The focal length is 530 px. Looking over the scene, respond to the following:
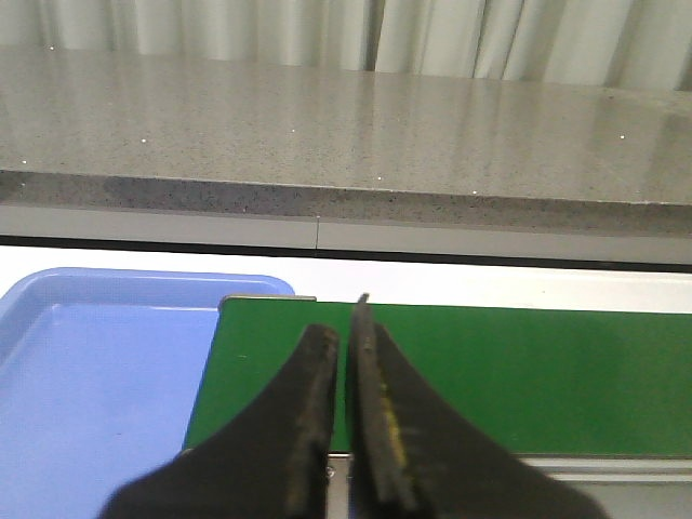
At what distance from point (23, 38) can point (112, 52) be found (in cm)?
18.5

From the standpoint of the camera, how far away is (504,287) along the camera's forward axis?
0.612m

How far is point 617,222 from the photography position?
2.030 ft

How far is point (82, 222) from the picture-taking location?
0.619 metres

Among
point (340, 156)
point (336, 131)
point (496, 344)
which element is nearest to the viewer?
point (496, 344)

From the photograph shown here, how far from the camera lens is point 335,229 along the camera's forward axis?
2.057 feet

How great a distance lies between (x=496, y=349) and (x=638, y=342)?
11.8 cm

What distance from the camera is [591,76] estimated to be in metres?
1.134

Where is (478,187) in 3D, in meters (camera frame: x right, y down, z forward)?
(0.154, -0.056, 0.622)

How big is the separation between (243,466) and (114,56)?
120.4 cm

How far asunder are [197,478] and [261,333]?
1.159ft

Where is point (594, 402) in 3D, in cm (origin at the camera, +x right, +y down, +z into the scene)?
(16.9, 11.4, 36.5)

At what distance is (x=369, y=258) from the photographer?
2.136 feet

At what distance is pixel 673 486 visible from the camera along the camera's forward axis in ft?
1.135

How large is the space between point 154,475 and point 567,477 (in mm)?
343

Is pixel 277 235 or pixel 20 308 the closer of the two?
pixel 20 308

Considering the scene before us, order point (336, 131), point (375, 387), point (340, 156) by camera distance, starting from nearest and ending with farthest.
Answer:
1. point (375, 387)
2. point (340, 156)
3. point (336, 131)

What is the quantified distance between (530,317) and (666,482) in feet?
0.477

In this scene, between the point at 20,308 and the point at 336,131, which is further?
the point at 336,131

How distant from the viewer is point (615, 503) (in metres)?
0.365

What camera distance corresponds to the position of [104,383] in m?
0.441

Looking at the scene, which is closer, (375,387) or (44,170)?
(375,387)

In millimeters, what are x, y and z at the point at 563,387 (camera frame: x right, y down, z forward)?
(152, 107, 375)
